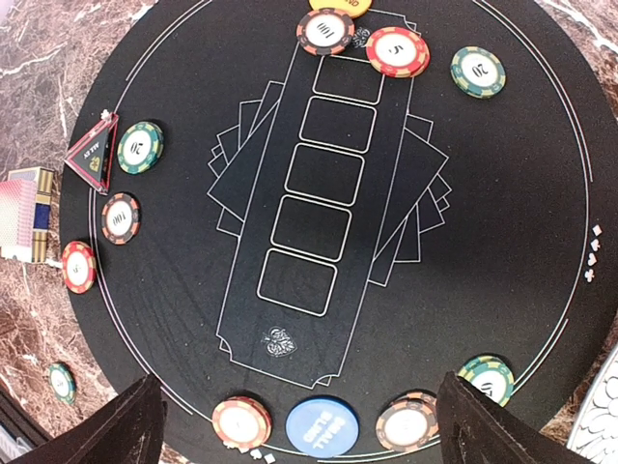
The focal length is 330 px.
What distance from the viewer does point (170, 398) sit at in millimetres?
219

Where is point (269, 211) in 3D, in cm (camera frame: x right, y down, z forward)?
(-1.9, -1.4, 21.3)

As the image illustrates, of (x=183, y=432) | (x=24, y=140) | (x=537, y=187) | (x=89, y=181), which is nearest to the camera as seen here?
(x=537, y=187)

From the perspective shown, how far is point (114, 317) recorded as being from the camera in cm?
23.2

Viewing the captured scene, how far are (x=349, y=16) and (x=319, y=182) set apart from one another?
12.1 centimetres

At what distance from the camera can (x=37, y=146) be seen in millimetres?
268

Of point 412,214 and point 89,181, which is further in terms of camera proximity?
point 89,181

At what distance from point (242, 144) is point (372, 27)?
5.11 inches

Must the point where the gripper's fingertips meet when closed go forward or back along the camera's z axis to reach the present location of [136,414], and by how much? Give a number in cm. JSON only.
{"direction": "back", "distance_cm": 1.8}

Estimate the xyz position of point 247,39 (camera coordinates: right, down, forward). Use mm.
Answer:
(-41, -150, 225)

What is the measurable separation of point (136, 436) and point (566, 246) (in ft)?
0.839

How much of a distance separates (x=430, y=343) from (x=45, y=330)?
341mm

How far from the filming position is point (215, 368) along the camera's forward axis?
0.214 m

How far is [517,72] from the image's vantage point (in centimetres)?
18.7

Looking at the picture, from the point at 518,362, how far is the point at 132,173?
0.306 m

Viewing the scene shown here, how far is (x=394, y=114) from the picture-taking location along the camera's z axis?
202 millimetres

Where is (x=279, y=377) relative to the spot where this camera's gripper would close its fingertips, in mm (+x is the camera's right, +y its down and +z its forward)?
(-14, 44, 112)

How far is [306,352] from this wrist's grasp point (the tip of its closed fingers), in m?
0.113

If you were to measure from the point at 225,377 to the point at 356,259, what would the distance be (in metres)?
0.122

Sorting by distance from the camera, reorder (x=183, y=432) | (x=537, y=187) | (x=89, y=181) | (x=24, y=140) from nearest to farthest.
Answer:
(x=537, y=187) < (x=183, y=432) < (x=89, y=181) < (x=24, y=140)

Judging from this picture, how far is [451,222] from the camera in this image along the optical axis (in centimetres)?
19.2

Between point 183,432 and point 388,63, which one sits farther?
point 183,432

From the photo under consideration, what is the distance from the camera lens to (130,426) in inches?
2.82

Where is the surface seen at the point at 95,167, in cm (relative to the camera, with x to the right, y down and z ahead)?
(-17.1, -5.4, 23.7)

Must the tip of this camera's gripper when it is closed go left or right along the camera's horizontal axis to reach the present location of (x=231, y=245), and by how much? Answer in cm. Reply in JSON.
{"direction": "left", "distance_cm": 4.6}

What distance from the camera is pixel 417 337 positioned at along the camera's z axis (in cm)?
19.2

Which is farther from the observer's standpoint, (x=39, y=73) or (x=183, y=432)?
(x=39, y=73)
